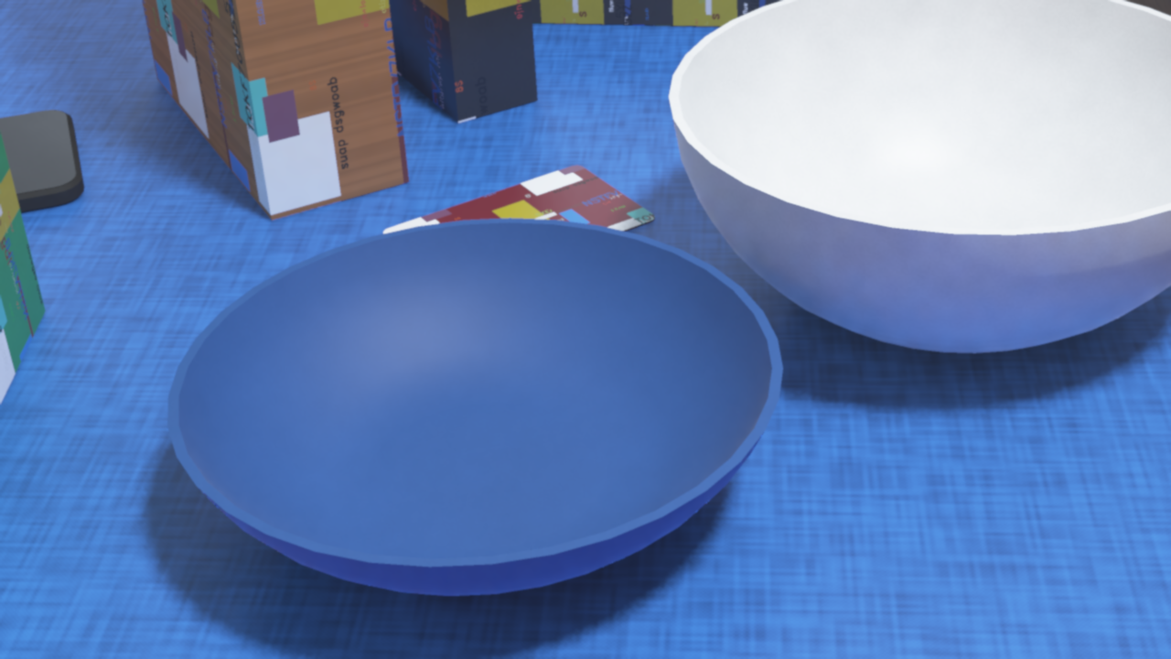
(1) Give an estimate of the distance between the surface at (711, 270) and the surface at (203, 312). Report lengths in cm. Reply in plain English.
Solution: Roughly 18.4 cm.
(2) Give an estimate of the distance between the surface at (1113, 597) and the bowl at (476, 403). Report lengths in cm. Reply in plain English.
Solution: Roughly 19.6 cm.
(3) Give an estimate of the distance between the surface at (467, 16) and the surface at (621, 265). Report lengths in cm. Reply in plain English.
Solution: Roughly 18.6 cm.
(4) Give an estimate of the distance between the surface at (718, 463) and the surface at (481, 411). Report lengths in cm. Reply in plain English.
Solution: Roughly 9.0 cm.
(5) What's the camera's distance to the bowl at (476, 403) (cm)? Reply in plain English.
Solution: It's 54.5 cm away.
(6) Depth of the surface at (718, 463) from the viewer (cm)? Reply in plain English.
Solution: Maybe 48.4 cm.
